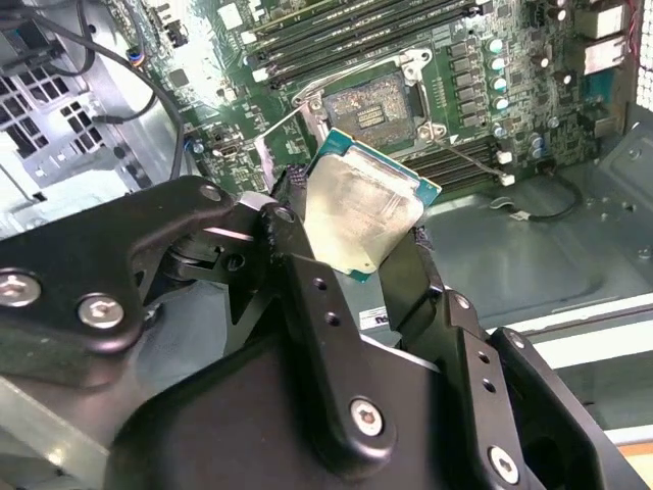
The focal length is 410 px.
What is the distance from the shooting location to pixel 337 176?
0.137 metres

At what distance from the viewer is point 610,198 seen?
0.261 metres

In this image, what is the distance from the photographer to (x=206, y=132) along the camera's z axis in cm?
31.1

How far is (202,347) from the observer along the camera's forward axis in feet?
0.991

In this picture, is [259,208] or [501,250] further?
[501,250]

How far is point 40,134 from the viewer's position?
0.263 meters

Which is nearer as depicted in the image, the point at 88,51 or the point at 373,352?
the point at 373,352

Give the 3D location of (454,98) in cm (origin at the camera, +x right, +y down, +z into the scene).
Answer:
(9.4, -10.5, 29.2)

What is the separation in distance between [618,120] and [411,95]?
141mm

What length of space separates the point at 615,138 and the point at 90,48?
1.196 feet

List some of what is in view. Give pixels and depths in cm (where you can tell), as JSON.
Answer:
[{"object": "cpu", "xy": [359, 204], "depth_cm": 14.4}, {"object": "thin wire lever", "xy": [471, 159]}]

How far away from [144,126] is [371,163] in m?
0.254

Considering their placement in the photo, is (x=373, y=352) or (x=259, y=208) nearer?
(x=373, y=352)

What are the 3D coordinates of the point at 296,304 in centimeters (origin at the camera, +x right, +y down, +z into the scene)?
(-0.5, 1.2, 7.9)

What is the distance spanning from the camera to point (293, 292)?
0.268 ft

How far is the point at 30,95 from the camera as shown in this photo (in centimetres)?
26.3

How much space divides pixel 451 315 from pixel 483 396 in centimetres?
3.2

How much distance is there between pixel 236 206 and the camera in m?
0.115
